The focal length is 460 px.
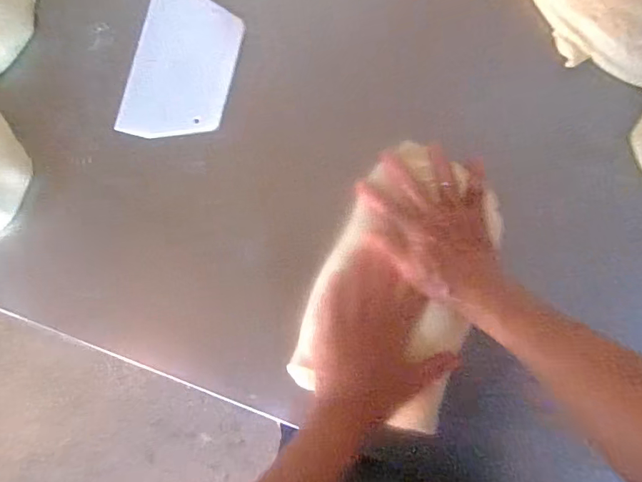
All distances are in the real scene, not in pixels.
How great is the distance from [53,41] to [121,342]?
0.408 metres

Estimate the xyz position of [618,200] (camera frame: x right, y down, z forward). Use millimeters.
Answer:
(356, -50, 593)

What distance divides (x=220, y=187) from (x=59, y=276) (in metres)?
0.246

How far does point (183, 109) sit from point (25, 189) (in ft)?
0.700

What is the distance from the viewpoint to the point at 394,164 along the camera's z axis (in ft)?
1.689

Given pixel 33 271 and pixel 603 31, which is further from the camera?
pixel 33 271

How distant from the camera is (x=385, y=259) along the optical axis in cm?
50.4

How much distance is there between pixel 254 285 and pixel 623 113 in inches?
20.37

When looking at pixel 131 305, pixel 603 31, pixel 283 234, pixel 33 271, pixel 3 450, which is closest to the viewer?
pixel 603 31

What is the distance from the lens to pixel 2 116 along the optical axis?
521 mm

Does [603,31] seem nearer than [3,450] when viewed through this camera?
Yes

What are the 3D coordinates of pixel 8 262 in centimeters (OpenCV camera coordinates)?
(-39.6, 2.6, 54.9)

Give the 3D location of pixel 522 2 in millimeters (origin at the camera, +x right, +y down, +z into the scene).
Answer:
(239, -288, 572)

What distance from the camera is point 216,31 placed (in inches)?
20.66

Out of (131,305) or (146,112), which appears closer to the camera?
(146,112)

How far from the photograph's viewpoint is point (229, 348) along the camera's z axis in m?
0.708

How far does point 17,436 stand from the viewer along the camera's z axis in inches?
53.86

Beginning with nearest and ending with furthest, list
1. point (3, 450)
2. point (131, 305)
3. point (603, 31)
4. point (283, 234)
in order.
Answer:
point (603, 31), point (131, 305), point (283, 234), point (3, 450)

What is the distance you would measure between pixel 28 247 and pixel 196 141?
0.834ft

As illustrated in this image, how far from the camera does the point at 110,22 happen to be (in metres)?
0.548

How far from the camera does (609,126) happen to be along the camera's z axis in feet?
1.875

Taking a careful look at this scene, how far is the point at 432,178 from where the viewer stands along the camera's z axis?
503 millimetres

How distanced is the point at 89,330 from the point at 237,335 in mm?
212
